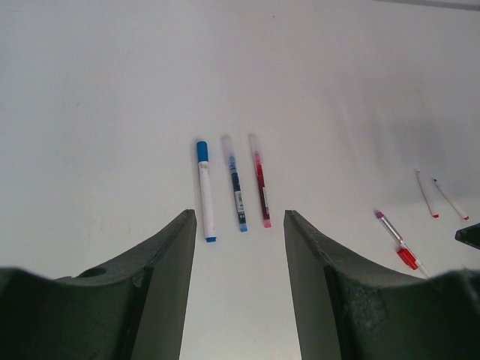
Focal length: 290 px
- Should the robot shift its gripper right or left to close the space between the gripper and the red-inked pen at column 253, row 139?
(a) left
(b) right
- b
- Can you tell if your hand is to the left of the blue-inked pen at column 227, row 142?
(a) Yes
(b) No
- b
